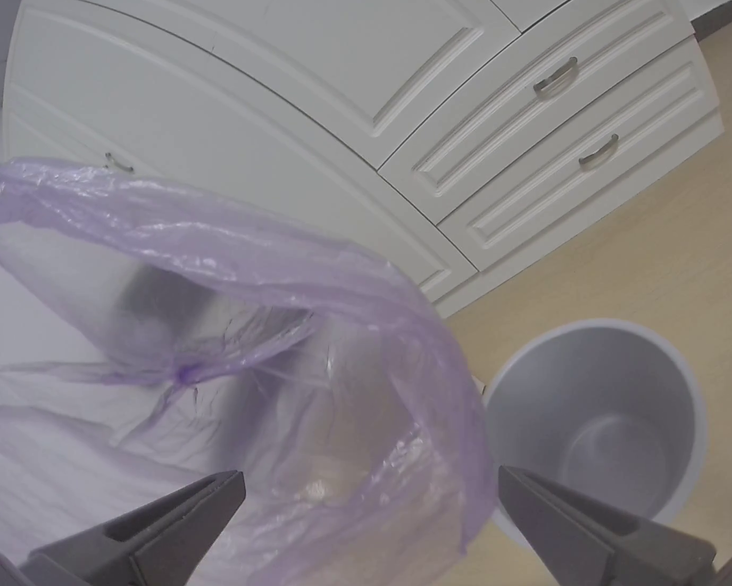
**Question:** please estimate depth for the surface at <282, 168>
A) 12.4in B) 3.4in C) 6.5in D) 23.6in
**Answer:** D) 23.6in

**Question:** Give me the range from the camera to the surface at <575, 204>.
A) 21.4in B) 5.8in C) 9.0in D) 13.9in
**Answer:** A) 21.4in

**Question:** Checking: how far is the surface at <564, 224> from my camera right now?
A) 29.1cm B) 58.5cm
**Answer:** B) 58.5cm

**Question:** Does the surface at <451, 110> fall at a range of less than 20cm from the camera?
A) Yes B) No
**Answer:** B) No

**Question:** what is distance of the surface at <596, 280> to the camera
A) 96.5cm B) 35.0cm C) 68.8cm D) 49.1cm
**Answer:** D) 49.1cm

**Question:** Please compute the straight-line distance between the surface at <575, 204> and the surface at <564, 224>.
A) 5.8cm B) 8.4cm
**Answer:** A) 5.8cm

